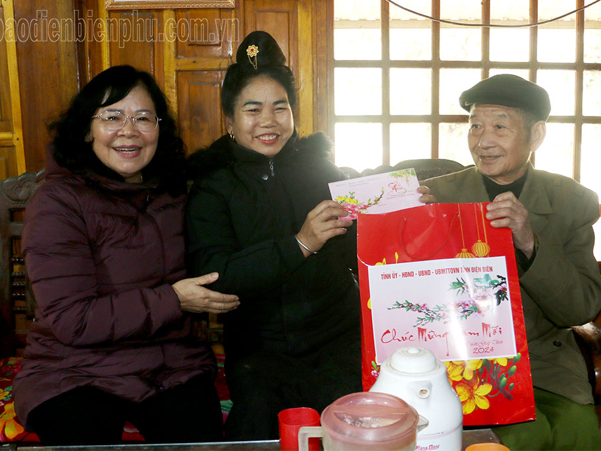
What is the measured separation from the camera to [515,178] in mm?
1659

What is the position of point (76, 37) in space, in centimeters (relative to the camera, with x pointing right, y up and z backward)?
(-106, 89, -234)

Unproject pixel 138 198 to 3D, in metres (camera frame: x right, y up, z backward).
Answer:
(-0.52, 0.09, -1.57)

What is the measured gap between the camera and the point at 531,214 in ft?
5.16

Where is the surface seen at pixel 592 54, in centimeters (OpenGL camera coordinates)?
(160, 94, -265)

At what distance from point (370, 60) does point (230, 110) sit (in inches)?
44.9

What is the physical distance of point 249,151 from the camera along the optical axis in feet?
5.28

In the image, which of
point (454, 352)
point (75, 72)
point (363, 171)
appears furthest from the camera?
point (75, 72)

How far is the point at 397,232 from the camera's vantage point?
4.02ft

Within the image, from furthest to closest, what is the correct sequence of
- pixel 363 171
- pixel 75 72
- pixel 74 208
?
1. pixel 75 72
2. pixel 363 171
3. pixel 74 208

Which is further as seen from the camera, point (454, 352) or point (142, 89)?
point (142, 89)

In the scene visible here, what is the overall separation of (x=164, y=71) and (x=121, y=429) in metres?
1.69

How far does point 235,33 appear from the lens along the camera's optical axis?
2390mm

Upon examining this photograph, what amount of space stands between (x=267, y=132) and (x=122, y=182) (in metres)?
0.49

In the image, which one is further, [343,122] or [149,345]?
[343,122]

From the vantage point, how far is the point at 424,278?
3.89ft

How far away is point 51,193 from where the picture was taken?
1462 mm

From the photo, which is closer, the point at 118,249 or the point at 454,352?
the point at 454,352

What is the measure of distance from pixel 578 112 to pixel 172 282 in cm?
231

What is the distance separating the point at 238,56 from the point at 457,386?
1.25 m

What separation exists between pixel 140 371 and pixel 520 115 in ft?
4.64

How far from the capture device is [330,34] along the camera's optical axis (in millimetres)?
2426

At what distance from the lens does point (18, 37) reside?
234cm
